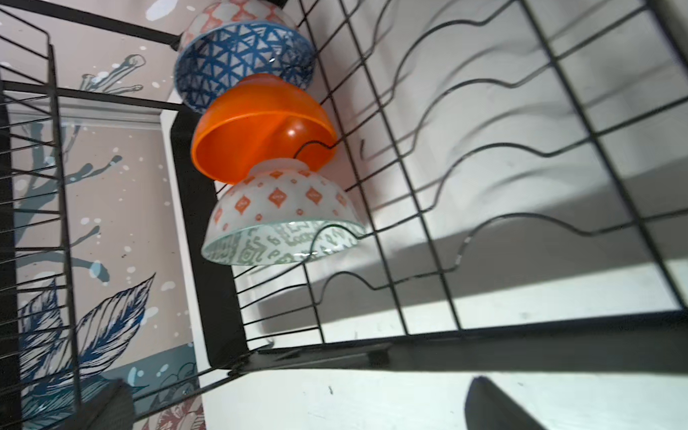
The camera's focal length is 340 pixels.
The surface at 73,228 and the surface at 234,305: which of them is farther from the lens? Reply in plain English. Between the surface at 73,228 and the surface at 234,305, the more distant from the lens is the surface at 73,228.
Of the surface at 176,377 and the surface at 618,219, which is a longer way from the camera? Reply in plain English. Between the surface at 176,377 and the surface at 618,219, the greater distance from the camera belongs to the surface at 176,377.
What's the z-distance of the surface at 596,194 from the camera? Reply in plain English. Relative to the camera, the surface at 596,194 sits at a depth of 17.4 centimeters.
